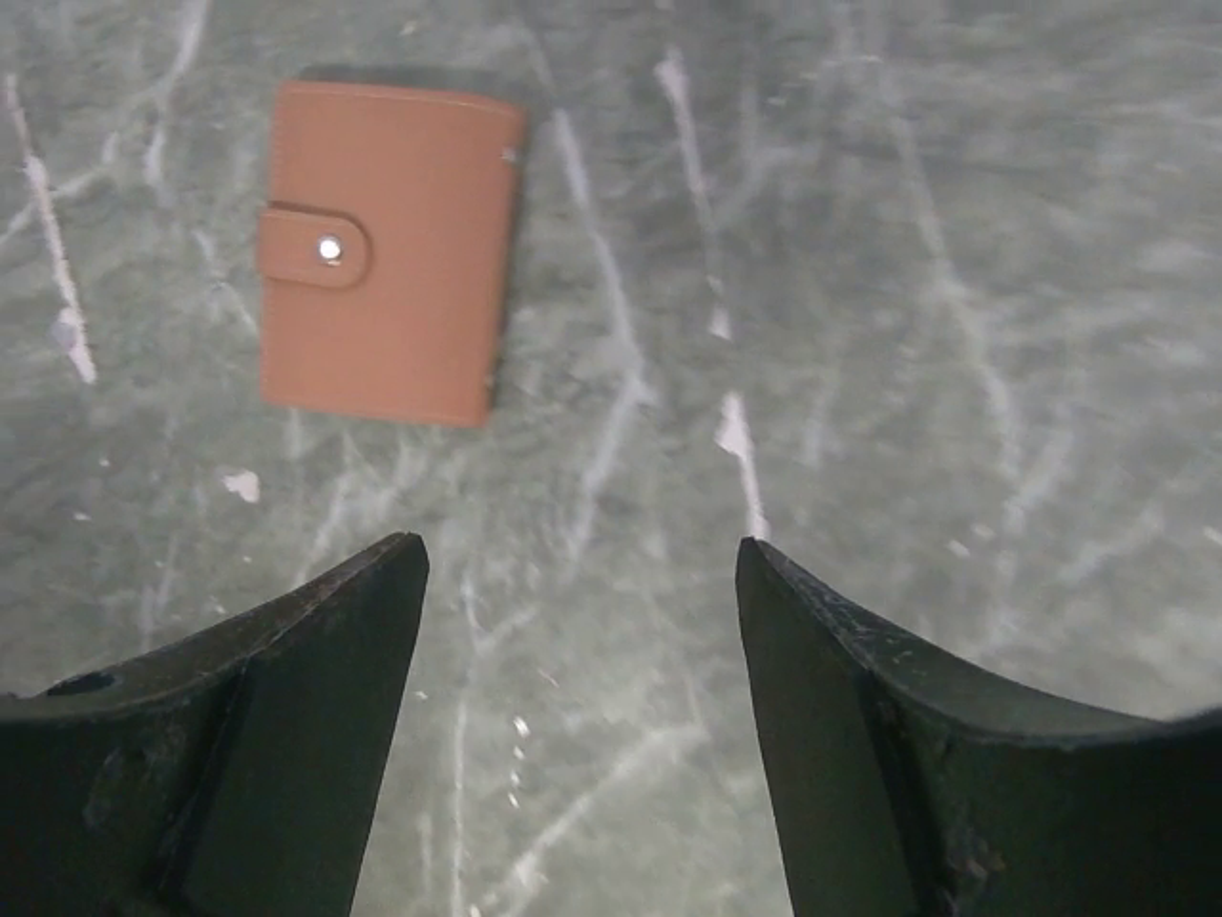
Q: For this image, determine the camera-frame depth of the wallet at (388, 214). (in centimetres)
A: It's roughly 23.9 centimetres from the lens.
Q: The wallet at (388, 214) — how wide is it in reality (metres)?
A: About 0.079 metres across.
